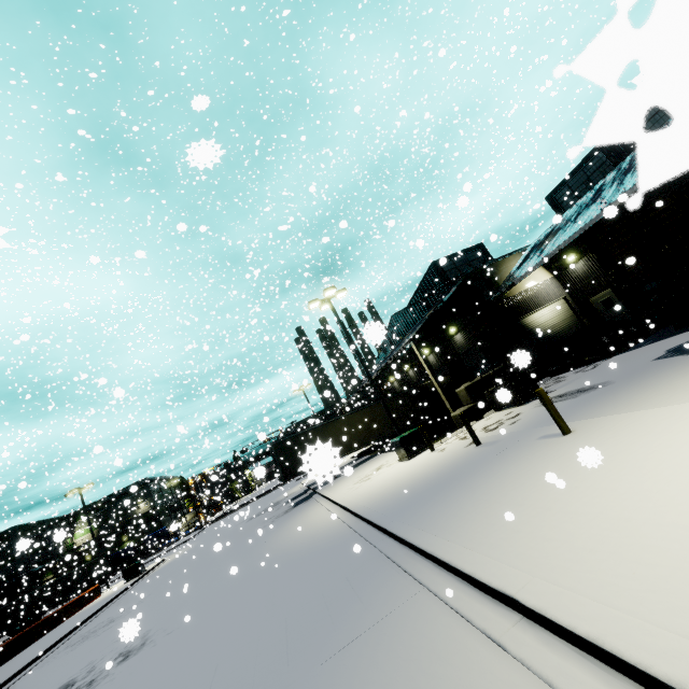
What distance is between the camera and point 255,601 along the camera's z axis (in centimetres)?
893

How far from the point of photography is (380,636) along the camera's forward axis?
4.77 meters

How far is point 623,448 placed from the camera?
5.89m

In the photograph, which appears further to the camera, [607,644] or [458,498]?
[458,498]

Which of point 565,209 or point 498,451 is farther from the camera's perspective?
point 565,209

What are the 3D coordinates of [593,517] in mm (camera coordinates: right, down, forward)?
(3205, 2222, 4430)

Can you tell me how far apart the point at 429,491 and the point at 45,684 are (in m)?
14.9

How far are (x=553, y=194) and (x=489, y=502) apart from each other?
2563 centimetres

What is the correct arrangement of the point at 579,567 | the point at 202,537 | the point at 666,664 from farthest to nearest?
1. the point at 202,537
2. the point at 579,567
3. the point at 666,664

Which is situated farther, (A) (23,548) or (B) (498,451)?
(B) (498,451)

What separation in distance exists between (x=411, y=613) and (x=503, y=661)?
5.90 ft

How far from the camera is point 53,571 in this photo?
209ft

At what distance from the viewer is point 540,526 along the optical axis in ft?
15.8

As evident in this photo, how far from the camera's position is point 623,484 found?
4.79 meters

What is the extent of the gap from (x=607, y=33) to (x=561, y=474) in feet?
24.4

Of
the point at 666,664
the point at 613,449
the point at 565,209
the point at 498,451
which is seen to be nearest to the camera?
the point at 666,664

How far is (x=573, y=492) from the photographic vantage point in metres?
5.31

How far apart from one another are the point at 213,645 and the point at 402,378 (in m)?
31.6

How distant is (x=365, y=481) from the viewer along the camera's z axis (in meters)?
16.6

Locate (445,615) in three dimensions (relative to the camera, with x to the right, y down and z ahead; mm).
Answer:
(1322, 3555, 4523)

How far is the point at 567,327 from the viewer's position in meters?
22.5

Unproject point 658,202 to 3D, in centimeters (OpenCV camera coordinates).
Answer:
(813, -367, 893)

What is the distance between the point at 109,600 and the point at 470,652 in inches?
1195
